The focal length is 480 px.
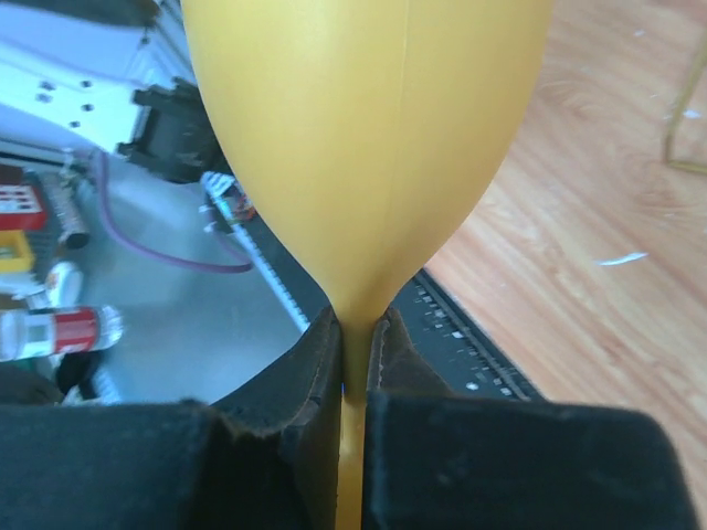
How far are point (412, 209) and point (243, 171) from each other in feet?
0.12

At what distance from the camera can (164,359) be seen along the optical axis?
0.64 metres

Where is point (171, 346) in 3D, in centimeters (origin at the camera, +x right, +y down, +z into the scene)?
(-23.5, 10.5, 62.5)

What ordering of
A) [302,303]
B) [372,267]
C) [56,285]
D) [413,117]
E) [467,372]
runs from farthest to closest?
1. [56,285]
2. [302,303]
3. [467,372]
4. [372,267]
5. [413,117]

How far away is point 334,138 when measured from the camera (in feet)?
0.28

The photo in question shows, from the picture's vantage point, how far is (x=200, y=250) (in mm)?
595

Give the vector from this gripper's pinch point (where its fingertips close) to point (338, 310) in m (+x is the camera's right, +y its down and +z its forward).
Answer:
(-0.004, -0.006, -0.029)

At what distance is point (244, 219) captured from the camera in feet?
1.81

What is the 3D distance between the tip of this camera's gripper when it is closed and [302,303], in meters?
0.35

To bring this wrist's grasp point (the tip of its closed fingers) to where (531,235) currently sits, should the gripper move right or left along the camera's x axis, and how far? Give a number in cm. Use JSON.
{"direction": "right", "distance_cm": 13.9}

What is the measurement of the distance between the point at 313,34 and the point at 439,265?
344 mm

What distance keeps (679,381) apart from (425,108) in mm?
320

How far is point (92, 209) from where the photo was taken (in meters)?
0.75

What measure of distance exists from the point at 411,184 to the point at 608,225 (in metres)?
0.30

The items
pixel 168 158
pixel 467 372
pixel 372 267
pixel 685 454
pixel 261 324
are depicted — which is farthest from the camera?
pixel 261 324

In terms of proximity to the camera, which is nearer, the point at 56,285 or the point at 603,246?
the point at 603,246

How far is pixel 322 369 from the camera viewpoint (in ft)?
0.32

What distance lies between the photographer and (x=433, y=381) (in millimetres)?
89

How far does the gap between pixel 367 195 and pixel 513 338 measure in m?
0.31

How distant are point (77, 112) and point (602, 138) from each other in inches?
16.02

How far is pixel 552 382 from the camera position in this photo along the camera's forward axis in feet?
1.15

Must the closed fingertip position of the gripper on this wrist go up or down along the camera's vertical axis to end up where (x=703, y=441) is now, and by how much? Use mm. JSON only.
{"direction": "down", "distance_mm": 97}

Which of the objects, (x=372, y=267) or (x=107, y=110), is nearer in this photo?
(x=372, y=267)

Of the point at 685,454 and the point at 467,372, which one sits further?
the point at 467,372

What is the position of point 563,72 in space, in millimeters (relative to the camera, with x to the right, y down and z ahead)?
(161, -147, 353)

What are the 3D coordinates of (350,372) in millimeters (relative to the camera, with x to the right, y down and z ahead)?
(-1, 28, 122)

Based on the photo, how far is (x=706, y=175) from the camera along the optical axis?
0.30m
